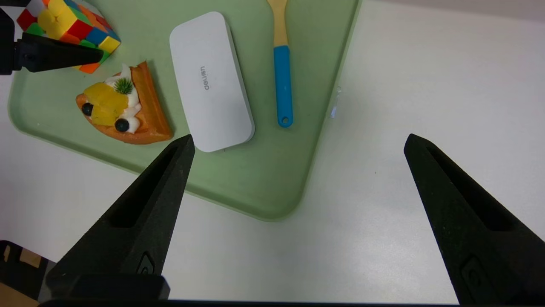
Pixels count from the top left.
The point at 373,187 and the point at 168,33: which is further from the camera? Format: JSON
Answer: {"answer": "point at 168,33"}
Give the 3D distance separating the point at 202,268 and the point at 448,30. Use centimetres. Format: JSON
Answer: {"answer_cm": 33.1}
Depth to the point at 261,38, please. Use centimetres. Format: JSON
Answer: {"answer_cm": 27.9}
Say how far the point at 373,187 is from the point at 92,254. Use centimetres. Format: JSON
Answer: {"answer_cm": 23.4}
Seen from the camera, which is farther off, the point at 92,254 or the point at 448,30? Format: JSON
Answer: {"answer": "point at 448,30"}
